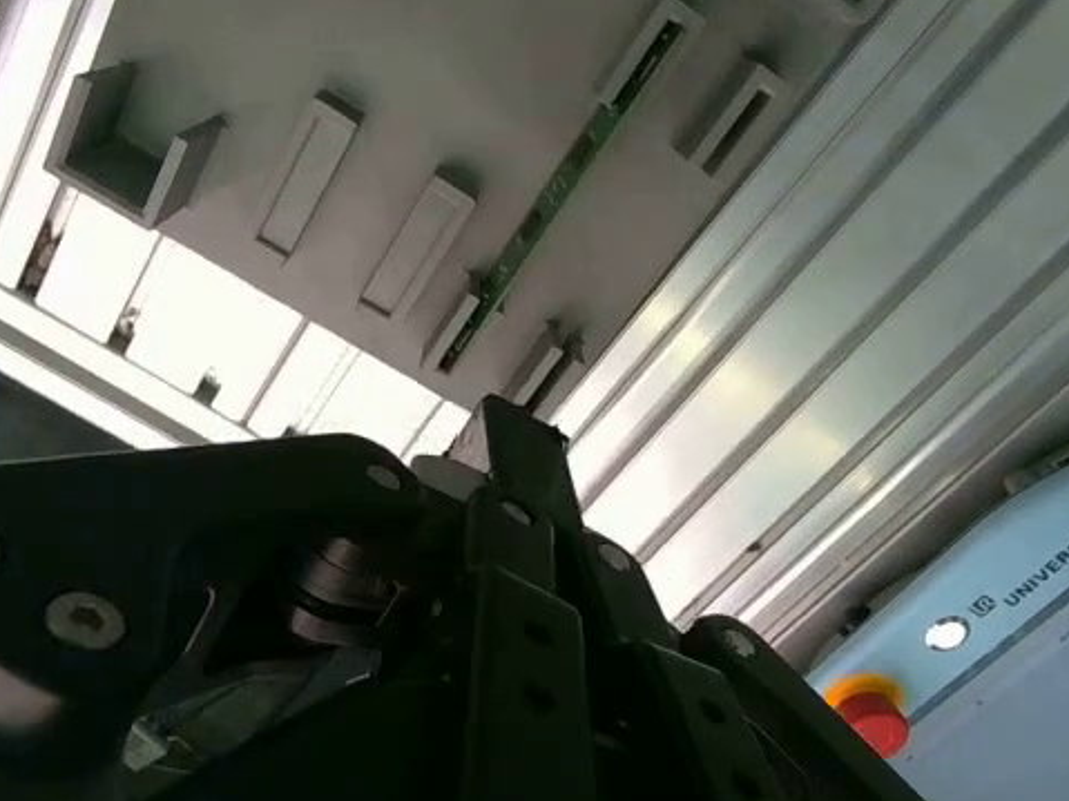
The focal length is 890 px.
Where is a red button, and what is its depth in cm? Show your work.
Pixel: (891, 726)
Endpoints: (854, 696), (902, 745)
Apparent size = √((902 − 854)² + (745 − 696)²) = 69 px
True size ≈ 2.8 cm
Distance = focal length × true size / apparent size = 890 × 2.8 / 69 = 36.1 cm
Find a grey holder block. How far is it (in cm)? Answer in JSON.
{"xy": [148, 186], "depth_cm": 29.9}
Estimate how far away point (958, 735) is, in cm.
40.3
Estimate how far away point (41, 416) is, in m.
1.299
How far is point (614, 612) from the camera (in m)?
0.118
